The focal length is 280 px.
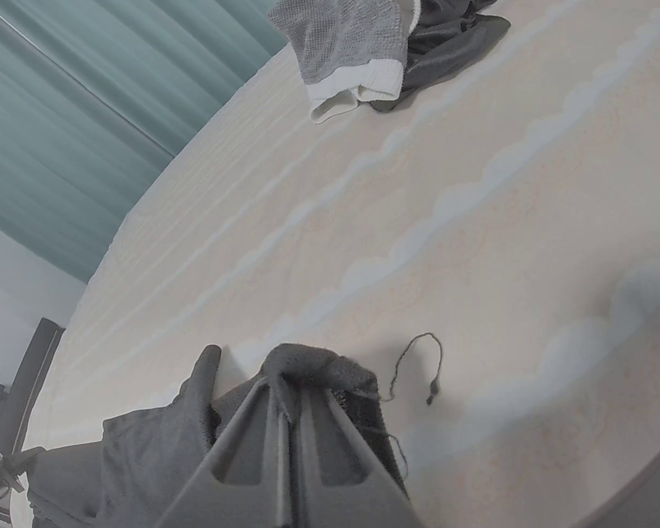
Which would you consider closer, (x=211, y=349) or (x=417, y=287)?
(x=417, y=287)

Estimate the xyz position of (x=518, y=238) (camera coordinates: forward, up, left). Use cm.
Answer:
(10.0, 0.8, -7.4)

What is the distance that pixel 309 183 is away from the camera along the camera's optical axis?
21.4 cm

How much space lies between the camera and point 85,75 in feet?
2.732

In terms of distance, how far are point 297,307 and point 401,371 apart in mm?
70

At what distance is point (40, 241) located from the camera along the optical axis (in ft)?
4.697

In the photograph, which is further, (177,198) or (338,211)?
(177,198)

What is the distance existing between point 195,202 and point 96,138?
137.6 centimetres

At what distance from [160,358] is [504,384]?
0.254 meters

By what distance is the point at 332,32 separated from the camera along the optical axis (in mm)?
226

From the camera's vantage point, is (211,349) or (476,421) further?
(211,349)

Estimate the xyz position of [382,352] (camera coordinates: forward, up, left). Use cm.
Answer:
(11.3, -3.6, -2.2)

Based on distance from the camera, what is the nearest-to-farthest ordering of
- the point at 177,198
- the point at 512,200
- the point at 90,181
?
1. the point at 512,200
2. the point at 177,198
3. the point at 90,181

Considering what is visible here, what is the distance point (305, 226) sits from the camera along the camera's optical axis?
188mm

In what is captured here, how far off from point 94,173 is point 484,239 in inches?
75.13

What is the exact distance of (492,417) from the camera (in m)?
0.079

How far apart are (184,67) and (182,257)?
1.213 meters

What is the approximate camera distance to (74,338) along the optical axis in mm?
593

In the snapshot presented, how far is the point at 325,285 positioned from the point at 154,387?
18.4cm

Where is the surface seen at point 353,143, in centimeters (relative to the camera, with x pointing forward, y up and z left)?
(20.5, 9.2, -2.0)

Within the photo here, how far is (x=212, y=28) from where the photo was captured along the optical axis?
88.0 cm

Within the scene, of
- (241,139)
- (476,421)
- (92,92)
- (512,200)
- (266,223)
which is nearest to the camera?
(476,421)

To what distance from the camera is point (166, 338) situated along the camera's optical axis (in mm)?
234
